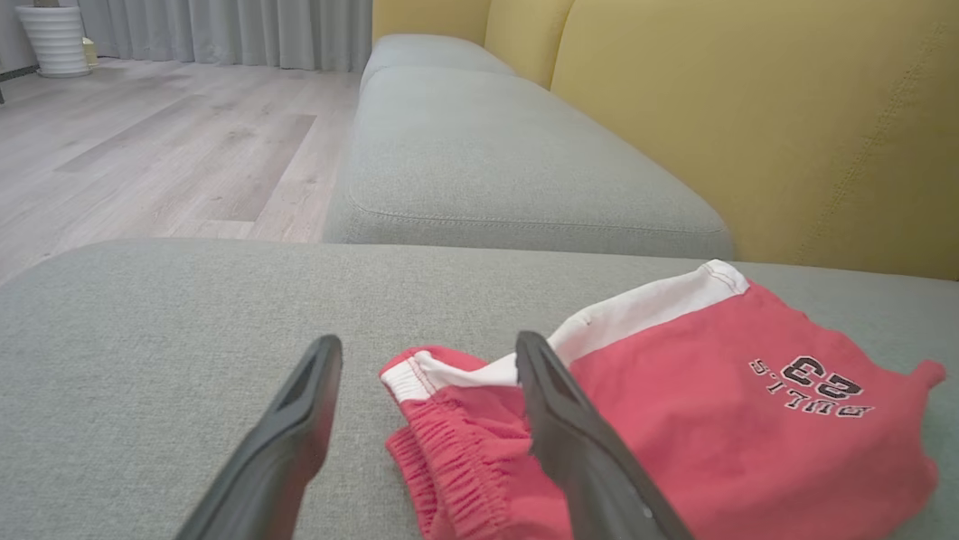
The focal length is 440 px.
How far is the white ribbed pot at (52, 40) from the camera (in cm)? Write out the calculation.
True size ≈ 27.8 cm
Edges: (32, 44), (83, 35)
Size in the image = sqrt((83 - 32)^2 + (44 - 35)^2) = 52 px
Distance from the camera = focal length * true size / size in the image = 440 * 27.8 / 52 = 235.2 cm
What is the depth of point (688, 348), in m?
0.246
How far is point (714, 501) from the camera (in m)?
0.159
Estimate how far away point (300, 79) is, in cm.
295.5
